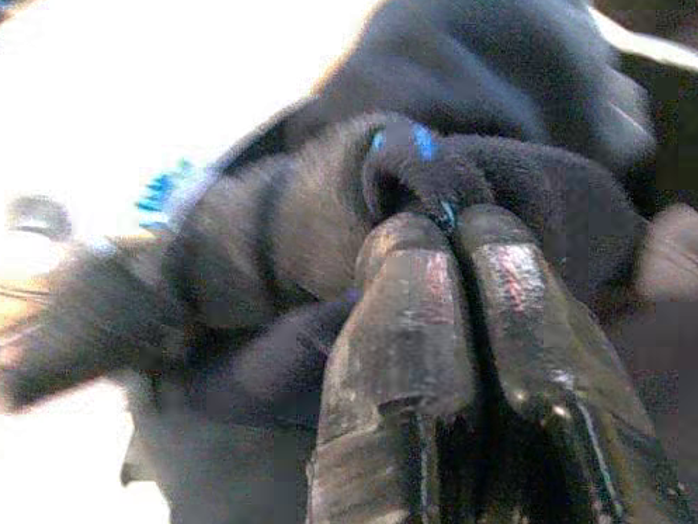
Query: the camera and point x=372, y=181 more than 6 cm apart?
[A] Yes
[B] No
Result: A
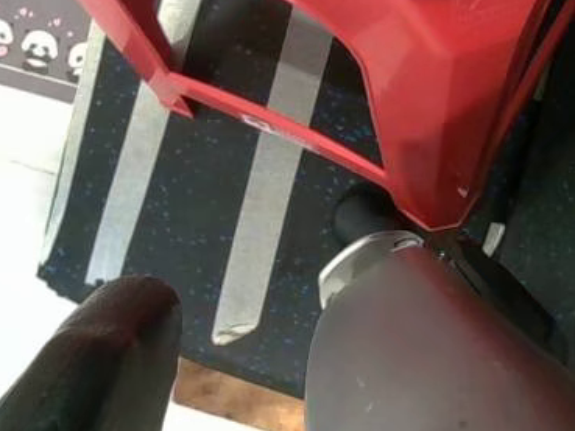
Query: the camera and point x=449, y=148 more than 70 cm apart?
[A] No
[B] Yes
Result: A
